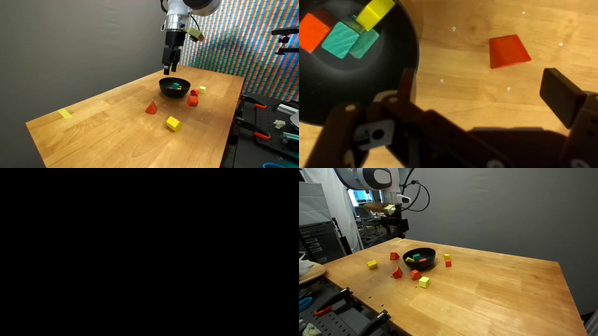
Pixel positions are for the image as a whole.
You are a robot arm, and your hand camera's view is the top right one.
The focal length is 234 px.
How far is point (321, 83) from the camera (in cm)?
29.0
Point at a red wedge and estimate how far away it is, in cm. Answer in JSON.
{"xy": [508, 51], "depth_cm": 30.3}
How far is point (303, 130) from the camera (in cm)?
32.6
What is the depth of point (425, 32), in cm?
30.4
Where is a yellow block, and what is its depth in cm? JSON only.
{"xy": [376, 9], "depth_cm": 22.7}
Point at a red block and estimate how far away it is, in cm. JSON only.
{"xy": [309, 32], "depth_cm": 24.1}
